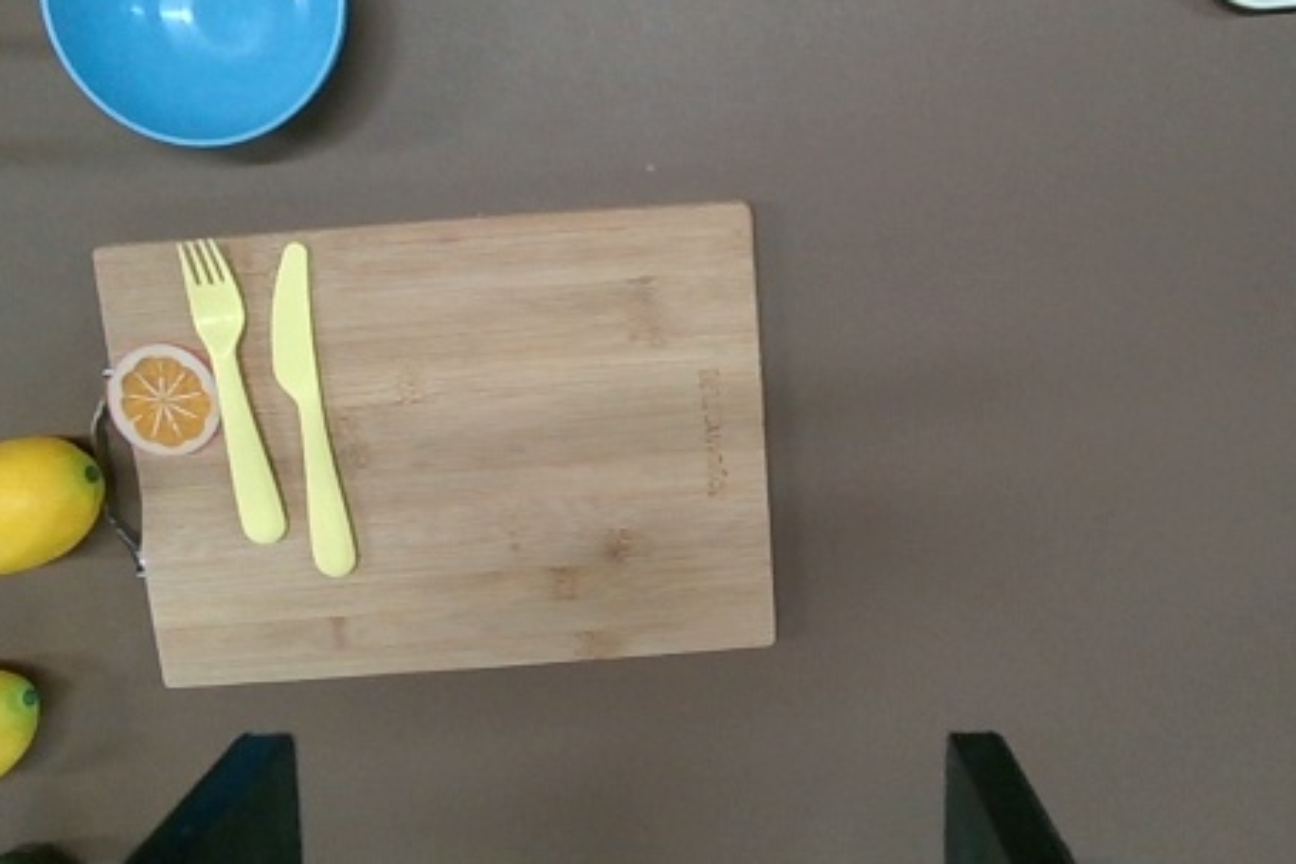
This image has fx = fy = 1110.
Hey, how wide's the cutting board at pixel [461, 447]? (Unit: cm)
23.7 centimetres.
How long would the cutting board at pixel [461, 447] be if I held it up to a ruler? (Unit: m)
0.341 metres.
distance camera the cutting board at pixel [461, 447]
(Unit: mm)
567 millimetres.
